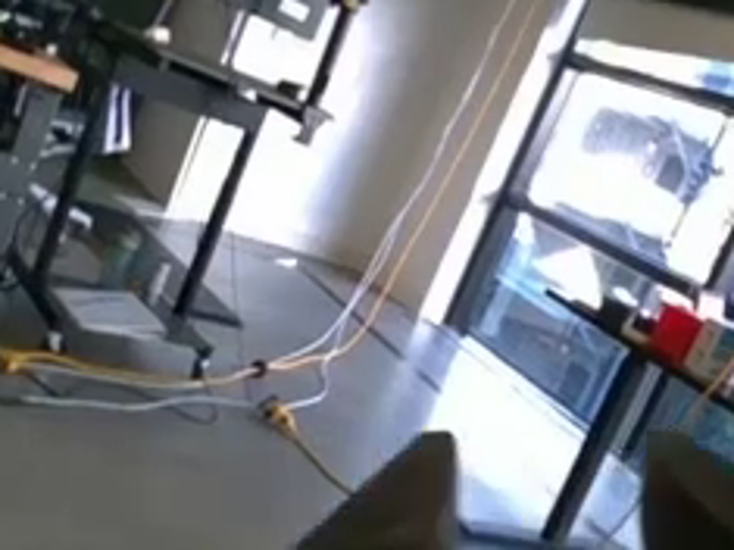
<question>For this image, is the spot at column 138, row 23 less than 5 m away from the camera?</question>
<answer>yes</answer>
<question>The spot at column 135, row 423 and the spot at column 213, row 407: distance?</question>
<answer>~0.37 m</answer>
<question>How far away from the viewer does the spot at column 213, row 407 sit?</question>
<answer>~3.22 m</answer>
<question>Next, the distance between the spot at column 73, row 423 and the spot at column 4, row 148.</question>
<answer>~0.79 m</answer>
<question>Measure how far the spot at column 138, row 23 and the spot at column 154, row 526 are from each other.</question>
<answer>~1.50 m</answer>
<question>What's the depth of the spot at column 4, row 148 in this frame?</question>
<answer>~2.88 m</answer>
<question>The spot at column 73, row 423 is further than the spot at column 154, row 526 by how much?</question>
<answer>~0.37 m</answer>
